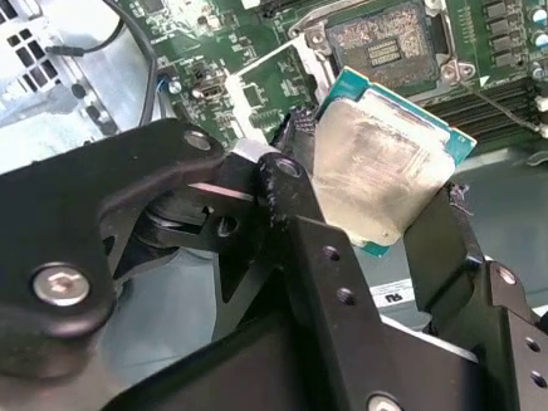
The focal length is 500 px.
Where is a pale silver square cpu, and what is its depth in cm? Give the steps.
Position in the image: (383, 162)
Opposite edges: (313, 132), (429, 200)
Size in pixels = √((429 - 313)² + (200 - 132)²) = 134 px
Physical size ≈ 4.1 cm
Depth = focal length · physical size / size in pixels = 500 · 4.1 / 134 = 15.3 cm
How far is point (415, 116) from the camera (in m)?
0.14
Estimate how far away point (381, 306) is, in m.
0.27
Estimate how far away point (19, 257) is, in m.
0.06
